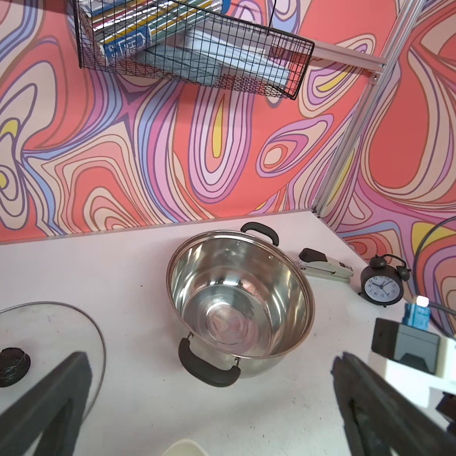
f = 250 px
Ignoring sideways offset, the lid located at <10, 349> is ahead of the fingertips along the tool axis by 7.4 in.
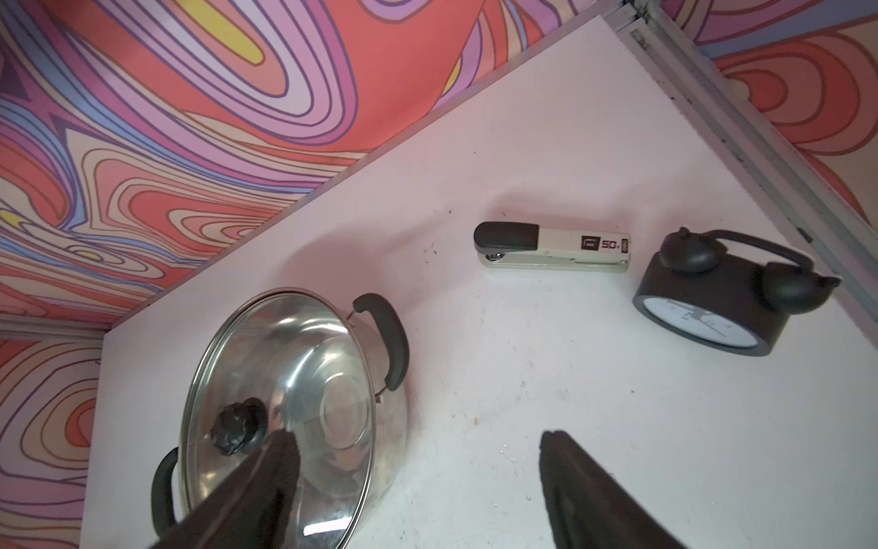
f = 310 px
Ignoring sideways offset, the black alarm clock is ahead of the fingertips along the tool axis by 4.7 in.
